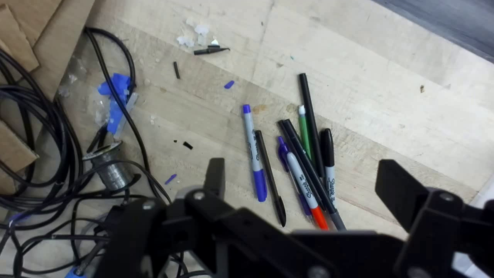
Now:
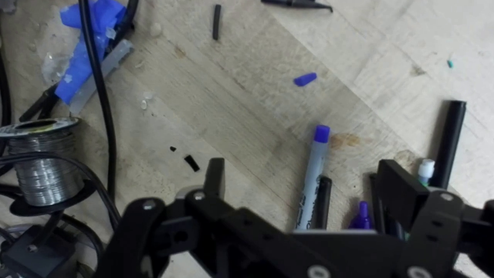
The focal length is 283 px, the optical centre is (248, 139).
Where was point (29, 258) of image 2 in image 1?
[118, 221]
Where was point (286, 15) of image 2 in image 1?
[209, 57]
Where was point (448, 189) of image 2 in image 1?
[317, 116]
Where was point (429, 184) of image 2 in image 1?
[306, 117]
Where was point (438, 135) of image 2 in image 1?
[301, 92]
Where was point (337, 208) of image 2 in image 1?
[270, 144]
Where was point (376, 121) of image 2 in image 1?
[270, 94]
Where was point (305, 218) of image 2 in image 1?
[254, 154]
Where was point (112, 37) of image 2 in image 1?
[128, 93]
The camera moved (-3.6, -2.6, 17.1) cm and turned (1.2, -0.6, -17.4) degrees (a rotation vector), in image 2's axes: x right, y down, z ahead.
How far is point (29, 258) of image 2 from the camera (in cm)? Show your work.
Match in image 1: (118, 221)
Lens distortion: small
Corrected for the turn = (118, 221) rotated by (-1.2, 0.6, 17.4) degrees = (102, 185)
Parallax in x = 102 - 29 = 73 px
Pixels from centre = 102 - 248 = -146 px
Depth = (focal length * move right - pixels from centre * move ahead) / parallax = (283 * (-3.6) - (-146) * 17.1) / 73 = (-1018.8 - (-2496.6)) / 73 = 1477.8 / 73 = 20.2 cm
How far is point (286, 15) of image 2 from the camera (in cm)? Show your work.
Match in image 1: (209, 57)
Lens distortion: small
Corrected for the turn = (209, 57) rotated by (-1.2, 0.6, 17.4) degrees = (237, 56)
Parallax in x = 237 - 286 = -49 px
Pixels from centre = 237 - 248 = -11 px
Depth = (focal length * move right - pixels from centre * move ahead) / parallax = (283 * (-3.6) - (-11) * 17.1) / (-49) = (-1018.8 - (-188.1)) / (-49) = -830.7 / (-49) = 17.0 cm
